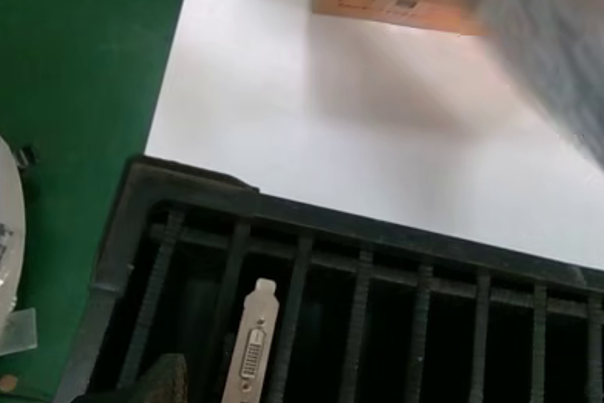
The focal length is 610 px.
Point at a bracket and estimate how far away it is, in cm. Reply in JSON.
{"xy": [246, 374], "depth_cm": 34.7}
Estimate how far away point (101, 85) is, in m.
1.25
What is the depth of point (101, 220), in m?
1.14
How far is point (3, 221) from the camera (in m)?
0.89
